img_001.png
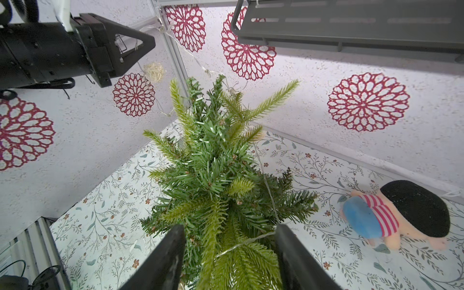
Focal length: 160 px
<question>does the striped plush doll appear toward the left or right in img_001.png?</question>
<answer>right</answer>
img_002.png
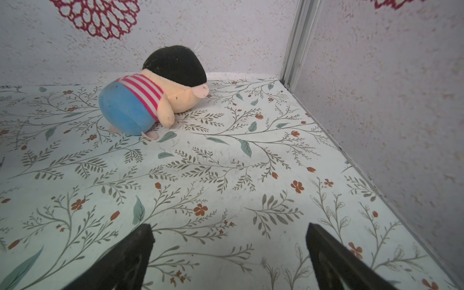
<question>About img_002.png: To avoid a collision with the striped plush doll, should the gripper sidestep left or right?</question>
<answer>right</answer>
